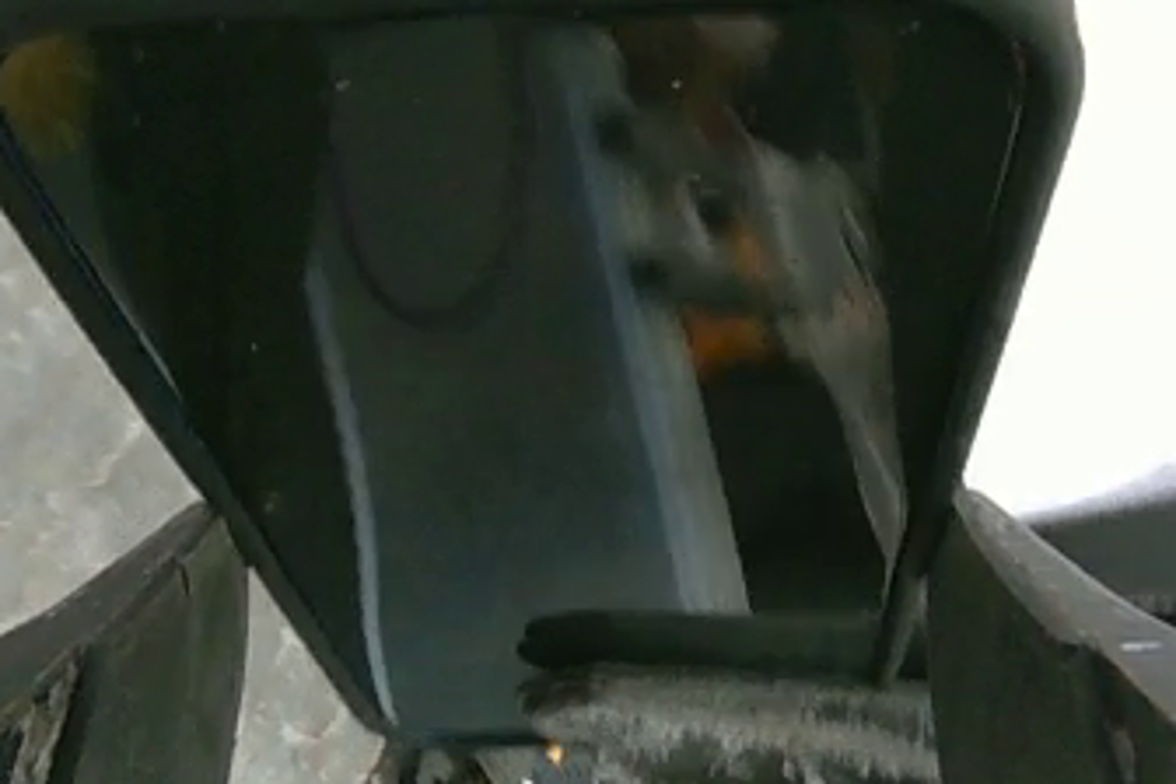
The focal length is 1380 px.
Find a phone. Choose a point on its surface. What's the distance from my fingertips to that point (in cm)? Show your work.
Where the fingertips would meet: pixel (593, 505), depth: about 14.9 cm
Phone: pixel (544, 232), depth: about 10.0 cm
Forward = object depth - fingertip depth = 10.0 - 14.9 = -4.9 cm
Right of the fingertips: about -0.3 cm
Down from the fingertips: about -2.6 cm
Straight-line distance = sqrt(forward^2 + right^2 + down^2) = sqrt((-4.9)^2 + (-0.3)^2 + (-2.6)^2) = 5.6 cm
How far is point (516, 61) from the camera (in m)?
0.086
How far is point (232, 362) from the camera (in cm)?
11.3
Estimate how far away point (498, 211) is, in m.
0.098
